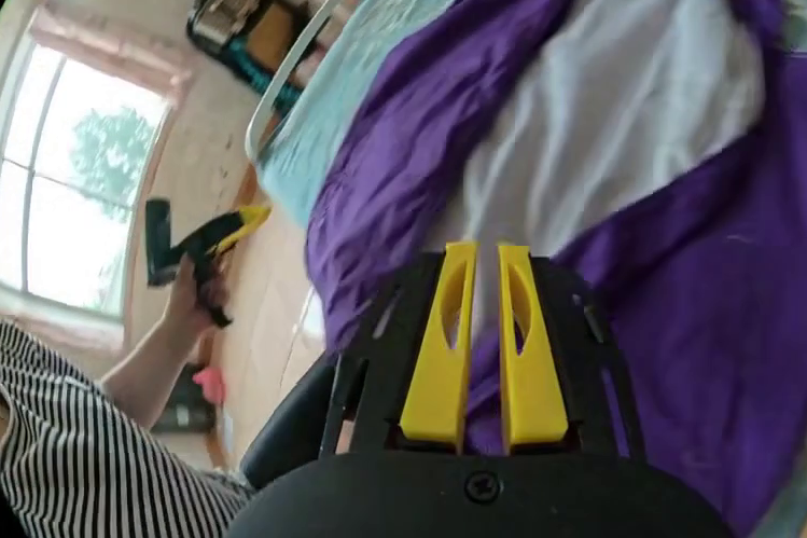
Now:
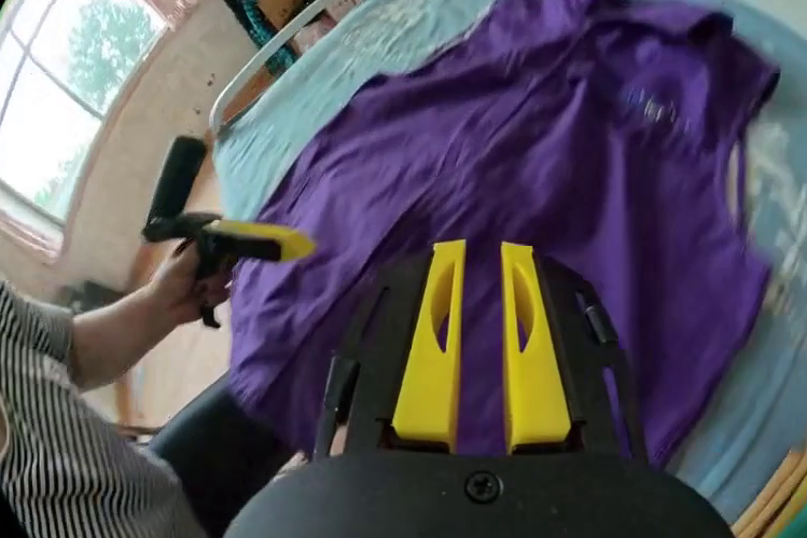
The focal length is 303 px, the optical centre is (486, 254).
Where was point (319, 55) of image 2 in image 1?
[338, 54]
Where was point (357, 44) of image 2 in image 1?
[372, 32]
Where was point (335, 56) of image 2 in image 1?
[355, 48]
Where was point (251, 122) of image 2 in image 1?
[290, 132]
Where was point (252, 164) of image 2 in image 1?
[304, 158]
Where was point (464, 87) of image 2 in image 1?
[496, 8]
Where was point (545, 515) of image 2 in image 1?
on the gripper
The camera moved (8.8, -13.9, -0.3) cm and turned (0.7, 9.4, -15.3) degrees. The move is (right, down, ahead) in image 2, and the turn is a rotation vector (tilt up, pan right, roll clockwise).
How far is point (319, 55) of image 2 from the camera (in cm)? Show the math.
Match in image 1: (338, 54)
Lens distortion: too large to triangulate
Depth by eye ≈ 69.2 cm
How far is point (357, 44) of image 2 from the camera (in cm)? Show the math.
Match in image 1: (372, 32)
Lens distortion: too large to triangulate
Depth by eye ≈ 64.1 cm
